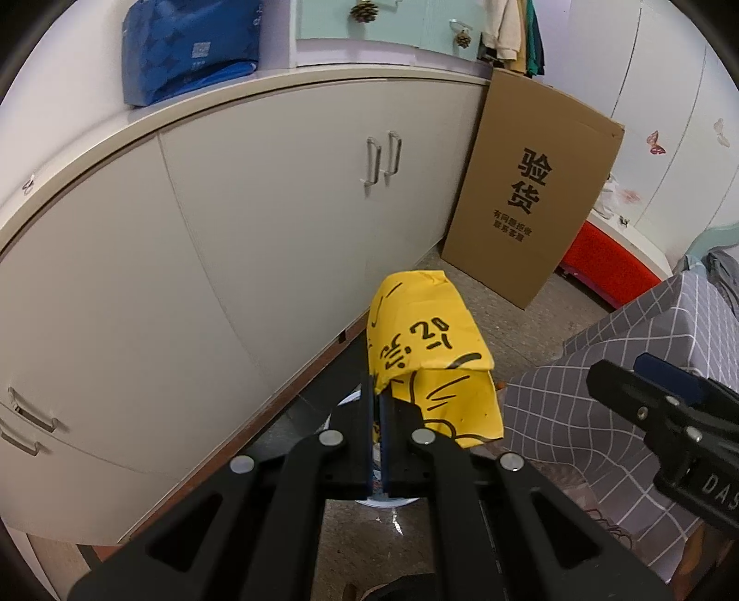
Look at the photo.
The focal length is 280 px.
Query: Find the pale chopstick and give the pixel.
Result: Pale chopstick not found
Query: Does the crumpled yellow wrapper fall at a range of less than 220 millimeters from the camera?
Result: Yes
